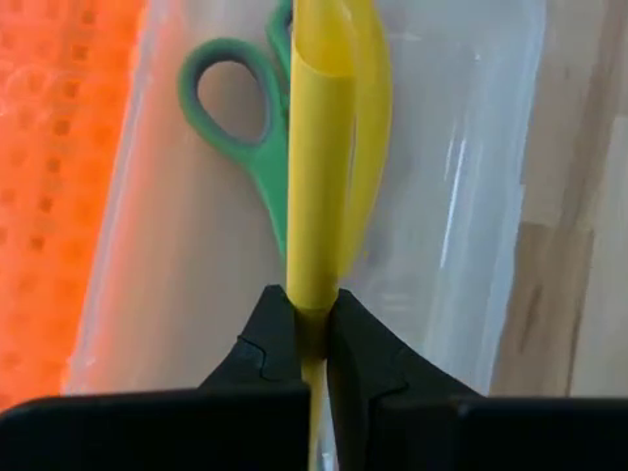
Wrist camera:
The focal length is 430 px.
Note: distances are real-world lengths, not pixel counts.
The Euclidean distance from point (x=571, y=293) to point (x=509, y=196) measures 4.5 cm.
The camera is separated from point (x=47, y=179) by 17.5 cm.
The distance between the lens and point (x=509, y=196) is 17.8 cm.
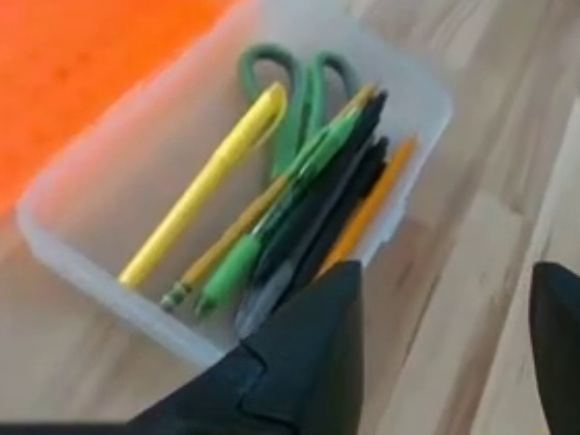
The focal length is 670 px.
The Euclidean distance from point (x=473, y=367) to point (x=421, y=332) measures 3.3 cm.
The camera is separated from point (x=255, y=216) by 33.4 cm.
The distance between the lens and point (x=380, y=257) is 36.2 cm.
